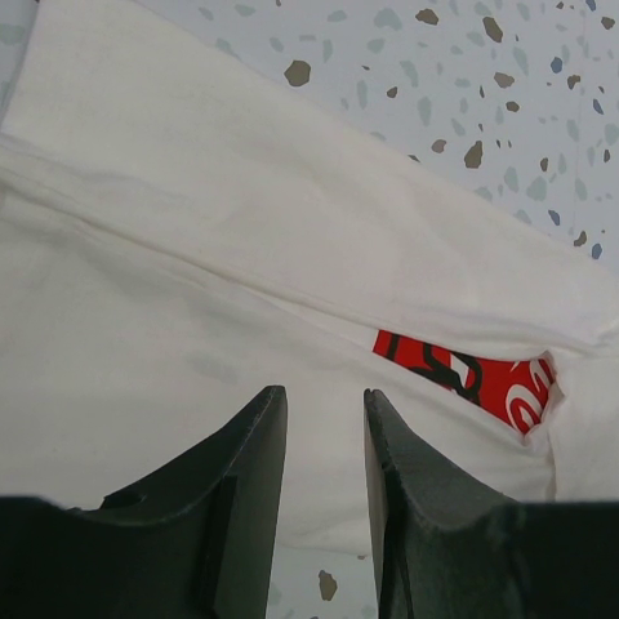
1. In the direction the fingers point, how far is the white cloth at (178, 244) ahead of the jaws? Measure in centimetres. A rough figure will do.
12 cm
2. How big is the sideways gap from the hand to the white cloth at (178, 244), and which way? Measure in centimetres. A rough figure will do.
left by 8 cm
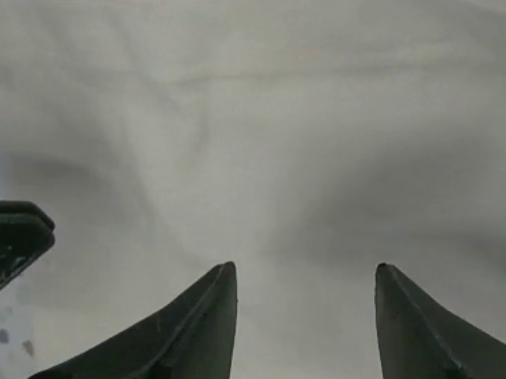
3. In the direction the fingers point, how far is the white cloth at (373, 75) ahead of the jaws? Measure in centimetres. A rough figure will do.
6 cm
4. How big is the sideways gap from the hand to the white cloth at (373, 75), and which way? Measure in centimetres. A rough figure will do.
right by 2 cm
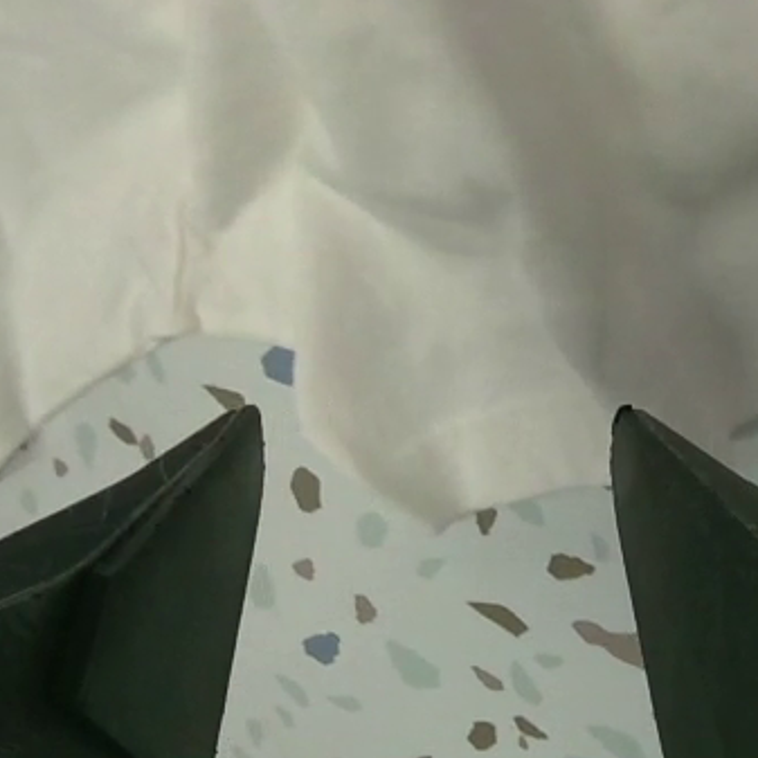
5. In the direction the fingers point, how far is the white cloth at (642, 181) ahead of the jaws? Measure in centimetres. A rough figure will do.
6 cm
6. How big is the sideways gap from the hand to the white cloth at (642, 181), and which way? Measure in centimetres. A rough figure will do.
right by 4 cm
